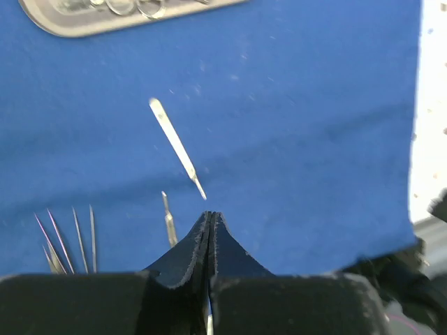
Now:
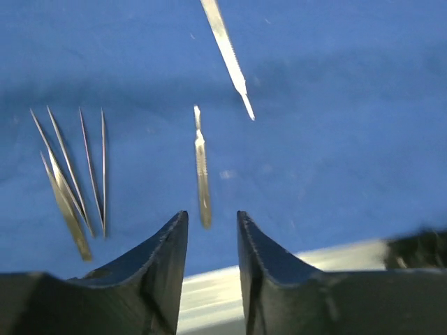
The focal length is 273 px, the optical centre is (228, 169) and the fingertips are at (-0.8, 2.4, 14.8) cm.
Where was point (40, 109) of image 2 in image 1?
[42, 213]
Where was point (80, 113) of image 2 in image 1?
[74, 211]
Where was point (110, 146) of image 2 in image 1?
[98, 232]
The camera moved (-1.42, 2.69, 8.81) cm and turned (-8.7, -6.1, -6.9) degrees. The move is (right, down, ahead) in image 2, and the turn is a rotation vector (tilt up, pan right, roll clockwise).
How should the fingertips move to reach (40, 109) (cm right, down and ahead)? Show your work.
Match in image 1: (42, 213)
Lens distortion: small
Without the rotation = (42, 213) rotated by (8.7, 6.1, 6.9) degrees = (82, 150)
Parallax in x = 82 - 40 = 42 px
Pixels from centre = 82 - 228 = -146 px
Depth = (focal length × move right - pixels from centre × move ahead) / parallax = (273 × (-1.42) - (-146) × 8.81) / 42 = (-387.66 - (-1286.26)) / 42 = 898.6 / 42 = 21.4 cm
Right of the camera ≈ -14.9 cm
Down from the camera ≈ -4.8 cm
From the fingertips = (right, down, depth) - fingertips = (-14.9, -4.8, 21.4) - (-0.8, 2.4, 14.8) = (-14.1, -7.2, 6.6) cm
Would the fingertips close on that exact spot? no
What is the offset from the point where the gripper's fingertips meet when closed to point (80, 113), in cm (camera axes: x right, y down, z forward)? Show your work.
Match in image 1: (74, 211)
Lens distortion: small
Without the rotation = (74, 211) rotated by (8.7, 6.1, 6.9) degrees = (110, 152)
Parallax in y = 152 - 113 = 39 px
Pixels from centre = 152 - 169 = -17 px
Depth = (focal length × move down - pixels from centre × move ahead) / parallax = (273 × 2.69 - (-17) × 8.81) / 39 = (734.37 - (-149.77)) / 39 = 884.14 / 39 = 22.7 cm
Right of the camera = (x - centre x) × depth / focal length = (80 - 228) × 22.7 / 273 = -12.3 cm
Down from the camera = (y - centre y) × depth / focal length = (113 - 169) × 22.7 / 273 = -4.7 cm
From the fingertips = (right, down, depth) - fingertips = (-12.3, -4.7, 22.7) - (-0.8, 2.4, 14.8) = (-11.5, -7.1, 7.9) cm
Would the fingertips close on that exact spot? no
